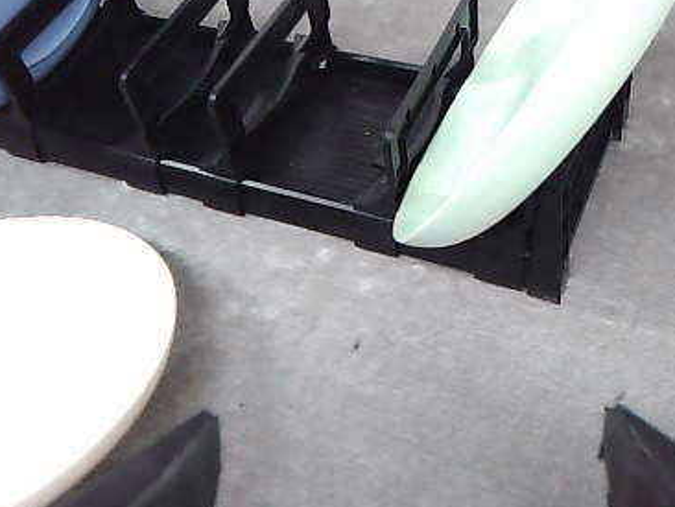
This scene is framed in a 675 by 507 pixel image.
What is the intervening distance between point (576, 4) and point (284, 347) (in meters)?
0.209

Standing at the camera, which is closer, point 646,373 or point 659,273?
point 646,373

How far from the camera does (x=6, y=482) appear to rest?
36.3 centimetres

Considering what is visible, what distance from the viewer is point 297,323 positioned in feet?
1.273

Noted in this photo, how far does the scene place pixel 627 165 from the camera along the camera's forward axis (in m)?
0.407

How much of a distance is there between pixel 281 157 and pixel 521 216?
151 mm

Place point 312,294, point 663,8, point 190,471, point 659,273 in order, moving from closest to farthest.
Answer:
point 190,471 < point 663,8 < point 659,273 < point 312,294

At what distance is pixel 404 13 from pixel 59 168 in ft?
0.726

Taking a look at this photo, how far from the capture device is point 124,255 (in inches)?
16.09

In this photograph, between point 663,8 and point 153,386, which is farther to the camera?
point 153,386

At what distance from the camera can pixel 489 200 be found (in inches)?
11.16

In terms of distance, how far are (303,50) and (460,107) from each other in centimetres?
9.7

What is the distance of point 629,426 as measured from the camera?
0.114 meters

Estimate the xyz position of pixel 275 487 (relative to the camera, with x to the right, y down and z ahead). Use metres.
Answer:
(-0.025, 0.095, 0.343)

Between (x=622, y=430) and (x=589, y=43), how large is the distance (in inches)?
6.35

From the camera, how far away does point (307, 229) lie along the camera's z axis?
0.421 meters

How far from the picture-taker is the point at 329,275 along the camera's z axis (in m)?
0.402

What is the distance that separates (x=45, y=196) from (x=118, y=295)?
101 millimetres

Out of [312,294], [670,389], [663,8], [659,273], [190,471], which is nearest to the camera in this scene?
[190,471]

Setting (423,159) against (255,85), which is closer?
(423,159)

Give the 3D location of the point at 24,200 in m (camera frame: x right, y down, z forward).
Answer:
(-0.169, -0.029, 0.471)

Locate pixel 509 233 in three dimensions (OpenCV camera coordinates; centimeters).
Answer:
(7.4, -0.9, 35.4)

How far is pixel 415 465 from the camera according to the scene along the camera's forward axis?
33.6 cm
